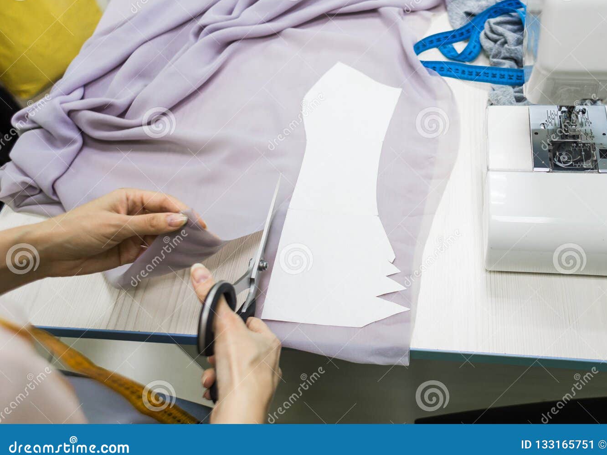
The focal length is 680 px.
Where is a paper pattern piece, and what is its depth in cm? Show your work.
Location: (336, 211)
Edges: (325, 325), (352, 69)
Apparent span = √((352 - 325)² + (325 - 69)²) = 257 px
True span ≈ 31.8 cm
Depth = focal length × true span / apparent span = 680 × 31.8 / 257 = 84.1 cm
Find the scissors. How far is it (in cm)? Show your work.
Location: (235, 293)
Edges: (211, 396), (279, 178)
Apparent span = √((279 - 211)² + (396 - 178)²) = 228 px
True span ≈ 24.1 cm
Depth = focal length × true span / apparent span = 680 × 24.1 / 228 = 71.9 cm
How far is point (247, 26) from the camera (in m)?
1.027
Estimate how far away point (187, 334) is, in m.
0.778
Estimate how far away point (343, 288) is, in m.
0.791
